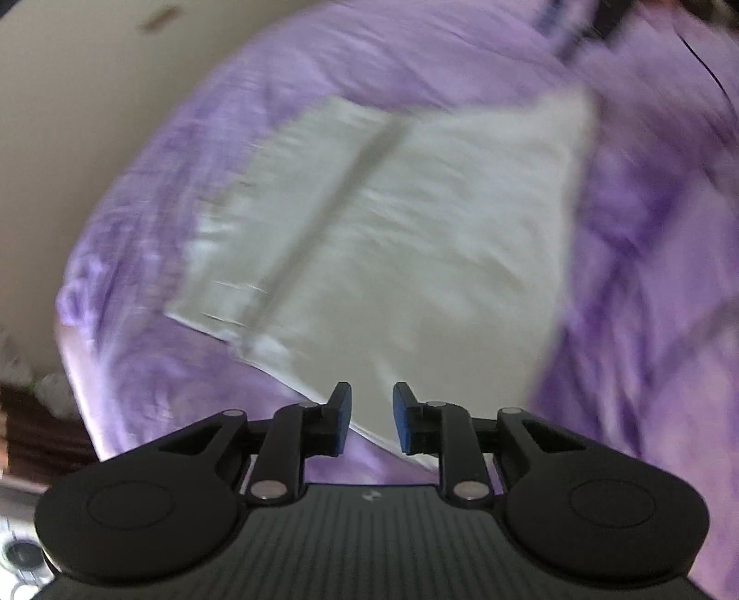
* **the bedspread at (647, 277) vs pixel (542, 150) nearer camera:** the bedspread at (647, 277)
* **depth of pixel (275, 383):** 36 centimeters
* **pixel (596, 153) distance from lens:** 27 centimeters
* **spatial distance the bedspread at (647, 277) to pixel (596, 153):** 15 centimeters
